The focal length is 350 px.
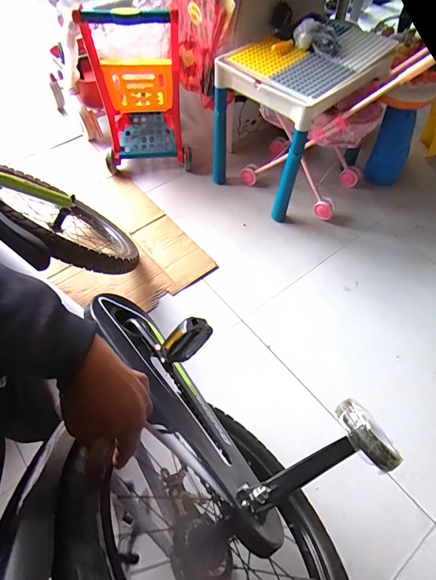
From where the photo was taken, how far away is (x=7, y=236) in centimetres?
67.6

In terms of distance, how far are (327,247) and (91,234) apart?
2.358ft

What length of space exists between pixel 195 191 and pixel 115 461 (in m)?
0.997

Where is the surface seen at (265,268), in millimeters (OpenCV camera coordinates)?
(143, -65, 1063)

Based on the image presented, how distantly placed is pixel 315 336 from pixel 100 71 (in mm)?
1058

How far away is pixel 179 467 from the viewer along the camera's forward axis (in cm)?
56.5

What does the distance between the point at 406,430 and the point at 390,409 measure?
0.176 ft

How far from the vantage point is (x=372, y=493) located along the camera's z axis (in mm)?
741

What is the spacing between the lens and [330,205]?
1142 millimetres

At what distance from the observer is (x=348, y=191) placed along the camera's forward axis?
47.73 inches

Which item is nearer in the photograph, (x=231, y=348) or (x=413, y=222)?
(x=231, y=348)

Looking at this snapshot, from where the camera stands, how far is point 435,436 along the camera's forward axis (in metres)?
0.816

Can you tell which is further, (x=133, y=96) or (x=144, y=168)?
(x=144, y=168)

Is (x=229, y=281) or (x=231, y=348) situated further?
(x=229, y=281)

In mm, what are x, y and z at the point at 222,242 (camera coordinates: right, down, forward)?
(15, -154, 1131)

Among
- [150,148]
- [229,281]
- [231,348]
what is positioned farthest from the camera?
[150,148]

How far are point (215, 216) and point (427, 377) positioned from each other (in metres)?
0.768

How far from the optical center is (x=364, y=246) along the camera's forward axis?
1.100m

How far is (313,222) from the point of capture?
1.165 metres

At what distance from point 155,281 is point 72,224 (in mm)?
270

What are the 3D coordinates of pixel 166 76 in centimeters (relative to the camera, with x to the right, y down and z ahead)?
(-16.0, -65.8, 108.9)

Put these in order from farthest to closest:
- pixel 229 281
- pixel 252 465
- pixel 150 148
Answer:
pixel 150 148
pixel 229 281
pixel 252 465

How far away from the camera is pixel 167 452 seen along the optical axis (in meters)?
0.565
